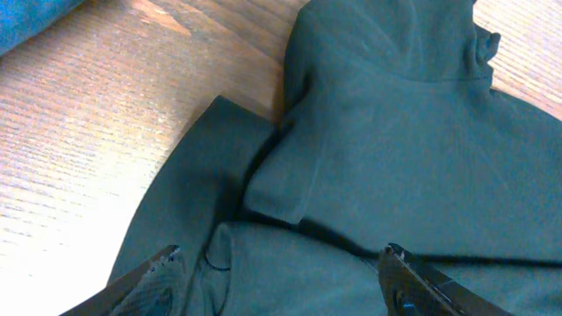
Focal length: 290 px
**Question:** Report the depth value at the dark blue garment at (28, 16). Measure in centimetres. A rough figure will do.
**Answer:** about 13 centimetres

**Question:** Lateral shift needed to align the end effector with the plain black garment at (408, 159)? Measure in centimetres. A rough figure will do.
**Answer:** 11 centimetres to the right

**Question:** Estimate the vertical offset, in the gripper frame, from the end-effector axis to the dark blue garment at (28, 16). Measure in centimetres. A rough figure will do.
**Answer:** 7 centimetres up

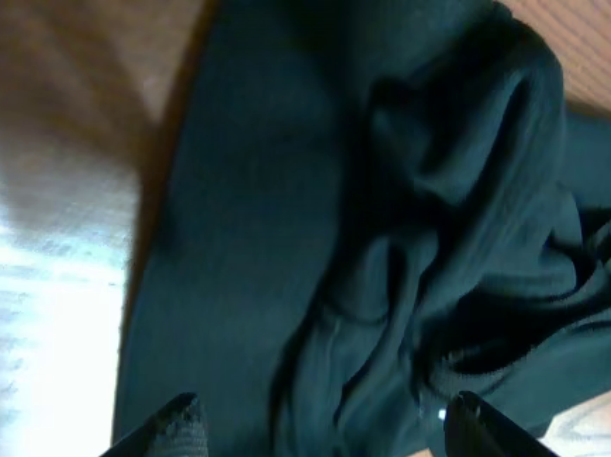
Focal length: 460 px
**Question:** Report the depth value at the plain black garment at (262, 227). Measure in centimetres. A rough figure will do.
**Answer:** about 14 centimetres

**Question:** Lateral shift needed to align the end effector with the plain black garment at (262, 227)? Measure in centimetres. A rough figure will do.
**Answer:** 2 centimetres to the left

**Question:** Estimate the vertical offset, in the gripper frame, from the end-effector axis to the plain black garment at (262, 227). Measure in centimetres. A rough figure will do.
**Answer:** 2 centimetres up

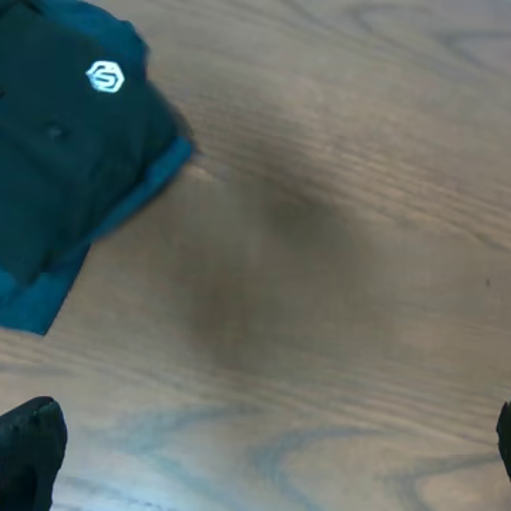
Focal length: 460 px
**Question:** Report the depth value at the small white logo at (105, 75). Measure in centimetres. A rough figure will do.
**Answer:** about 31 centimetres

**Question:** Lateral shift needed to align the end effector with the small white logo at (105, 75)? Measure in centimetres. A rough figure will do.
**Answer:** 12 centimetres to the left

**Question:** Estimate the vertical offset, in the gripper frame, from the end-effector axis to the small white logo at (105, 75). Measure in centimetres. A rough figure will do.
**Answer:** 5 centimetres up

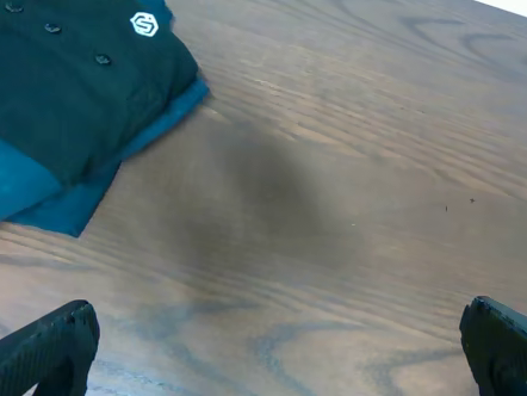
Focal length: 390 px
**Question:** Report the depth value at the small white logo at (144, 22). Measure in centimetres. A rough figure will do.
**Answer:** about 33 centimetres

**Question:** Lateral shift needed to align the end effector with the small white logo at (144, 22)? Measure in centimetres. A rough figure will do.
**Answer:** 12 centimetres to the left

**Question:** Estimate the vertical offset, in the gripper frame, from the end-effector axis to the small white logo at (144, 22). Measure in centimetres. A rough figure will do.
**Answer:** 5 centimetres up

